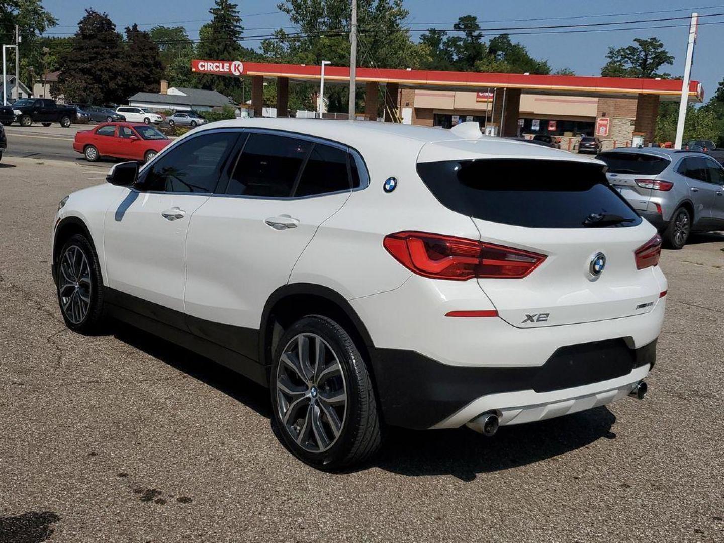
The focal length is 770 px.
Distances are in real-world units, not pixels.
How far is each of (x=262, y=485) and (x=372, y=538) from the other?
70 cm

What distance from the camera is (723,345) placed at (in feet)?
23.2

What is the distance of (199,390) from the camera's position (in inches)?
202

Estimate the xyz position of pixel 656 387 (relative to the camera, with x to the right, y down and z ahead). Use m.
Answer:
(2.17, 0.86, 5.70)

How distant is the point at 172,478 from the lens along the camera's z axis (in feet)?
12.6

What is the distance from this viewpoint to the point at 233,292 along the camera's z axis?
14.7 ft

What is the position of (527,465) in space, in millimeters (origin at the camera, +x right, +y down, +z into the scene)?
(904, 1060, 4227)

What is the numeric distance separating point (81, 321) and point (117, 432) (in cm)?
193

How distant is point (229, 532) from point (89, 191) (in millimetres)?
3677

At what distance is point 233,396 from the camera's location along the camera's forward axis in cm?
506

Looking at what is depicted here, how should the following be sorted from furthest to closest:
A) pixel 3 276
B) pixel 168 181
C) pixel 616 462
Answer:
pixel 3 276
pixel 168 181
pixel 616 462

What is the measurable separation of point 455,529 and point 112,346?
3467 mm

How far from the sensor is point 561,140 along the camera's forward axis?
223 ft

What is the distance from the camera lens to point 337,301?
12.5ft

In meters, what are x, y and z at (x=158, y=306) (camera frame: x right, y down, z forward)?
(-1.35, 0.23, 5.16)

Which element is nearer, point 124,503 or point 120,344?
point 124,503

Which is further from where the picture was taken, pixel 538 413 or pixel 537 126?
pixel 537 126

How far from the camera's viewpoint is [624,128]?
235 ft

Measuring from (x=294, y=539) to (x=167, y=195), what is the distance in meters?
2.70

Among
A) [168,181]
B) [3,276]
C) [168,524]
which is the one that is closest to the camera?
[168,524]

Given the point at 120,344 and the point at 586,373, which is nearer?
the point at 586,373

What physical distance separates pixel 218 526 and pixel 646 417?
3.01 m

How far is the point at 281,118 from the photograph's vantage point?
16.7 ft
